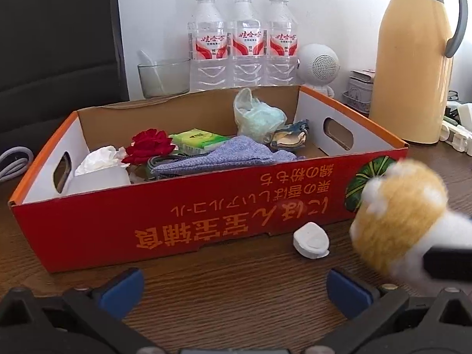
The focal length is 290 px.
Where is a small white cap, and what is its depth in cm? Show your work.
Pixel: (311, 245)
Endpoints: (301, 226), (322, 257)
Size in pixels = sqrt((322 - 301)^2 + (257 - 226)^2) = 37 px
Real size: about 3.0 cm
Distance from the camera = focal length * real size / size in pixels = 290 * 3.0 / 37 = 23.5 cm
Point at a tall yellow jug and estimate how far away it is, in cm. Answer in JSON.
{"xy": [412, 67], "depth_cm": 35.9}
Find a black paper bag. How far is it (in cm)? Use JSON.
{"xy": [44, 40], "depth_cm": 28.8}
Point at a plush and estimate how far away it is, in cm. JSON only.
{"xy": [396, 210], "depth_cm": 14.9}
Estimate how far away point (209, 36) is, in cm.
40.5
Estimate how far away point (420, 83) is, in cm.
36.5
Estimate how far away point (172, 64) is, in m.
0.398
